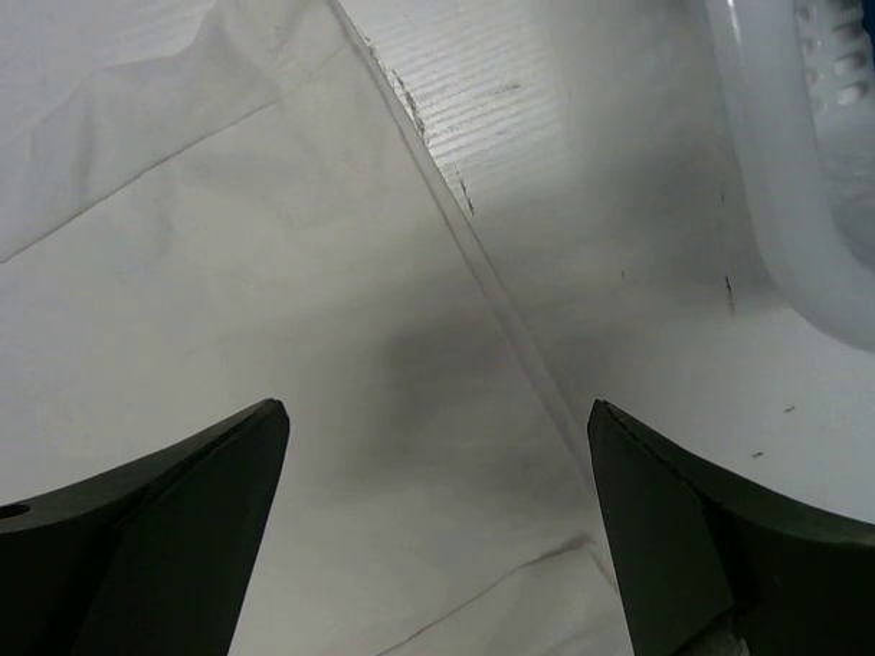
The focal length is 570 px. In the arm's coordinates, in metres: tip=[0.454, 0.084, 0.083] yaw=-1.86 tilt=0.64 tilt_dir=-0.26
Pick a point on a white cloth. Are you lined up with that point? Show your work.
White cloth: at (232, 233)
Spot straight below the gripper: (447, 355)
Offset right in the picture ≈ -0.077 m
Offset up in the picture ≈ 0.045 m
Picture right, in the arm's axes = (cos(yaw), sin(yaw)) = (cos(-1.86), sin(-1.86)) = (-0.285, -0.958)
Picture up, in the arm's axes = (-sin(yaw), cos(yaw)) = (0.958, -0.285)
Move = offset right * picture right + offset up * picture up = -0.077 * (-0.285, -0.958) + 0.045 * (0.958, -0.285) = (0.065, 0.061) m
Goal = tip + move = (0.454, 0.084) + (0.065, 0.061) = (0.519, 0.145) m
Distance to move = sqrt(0.065^2 + 0.061^2) = 0.089 m
Lined up (within 0.02 m)? 0.089 >= 0.02, so no
